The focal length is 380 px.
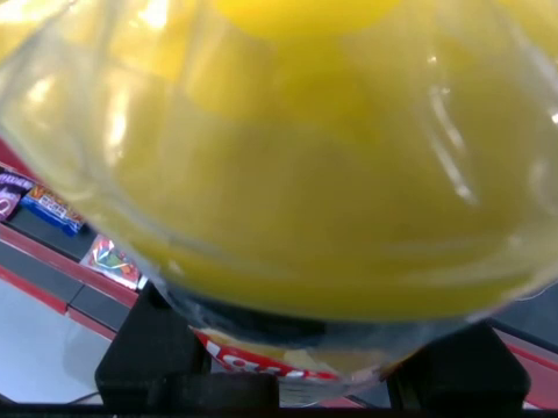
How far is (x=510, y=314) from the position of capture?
24.8cm

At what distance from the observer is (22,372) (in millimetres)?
1061

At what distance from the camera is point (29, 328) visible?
1.119 metres

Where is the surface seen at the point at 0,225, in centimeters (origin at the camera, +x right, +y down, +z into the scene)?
(-58.0, 3.5, 75.8)

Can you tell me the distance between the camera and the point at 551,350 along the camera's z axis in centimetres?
23.6

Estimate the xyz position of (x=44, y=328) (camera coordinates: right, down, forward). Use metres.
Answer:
(-0.714, 0.364, 1.118)

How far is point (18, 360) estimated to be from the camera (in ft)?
3.532

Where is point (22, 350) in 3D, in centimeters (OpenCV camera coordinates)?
(-76.4, 42.1, 108.9)

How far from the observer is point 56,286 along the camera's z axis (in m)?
1.101

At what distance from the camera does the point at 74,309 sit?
3.537 ft

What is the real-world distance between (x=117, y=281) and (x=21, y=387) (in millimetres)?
667

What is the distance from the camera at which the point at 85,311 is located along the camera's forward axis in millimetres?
1073

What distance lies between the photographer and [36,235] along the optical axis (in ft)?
2.427
